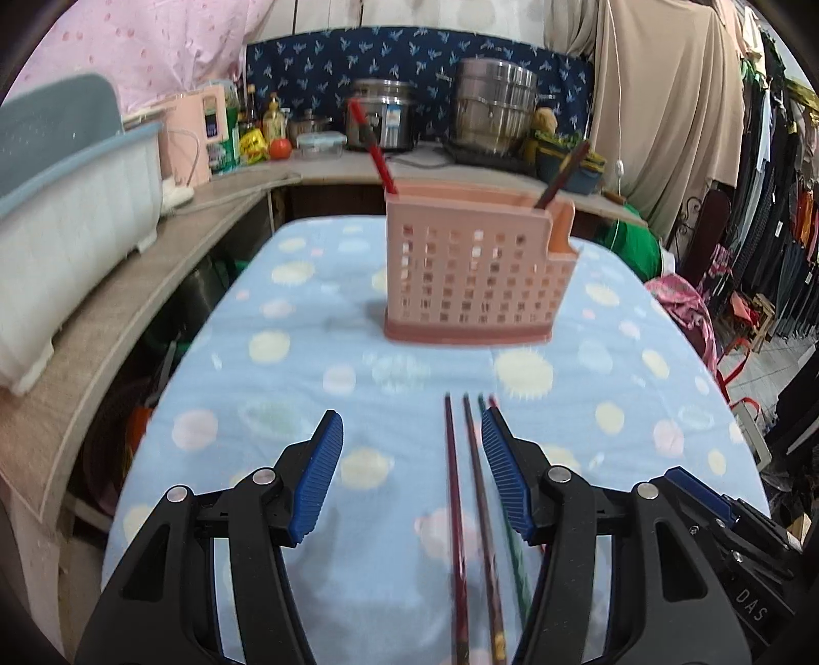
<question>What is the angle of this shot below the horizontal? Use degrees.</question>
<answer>42</answer>
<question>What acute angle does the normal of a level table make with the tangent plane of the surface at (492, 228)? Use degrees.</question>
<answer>1</answer>
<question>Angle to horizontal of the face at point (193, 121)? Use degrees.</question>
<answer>88</answer>
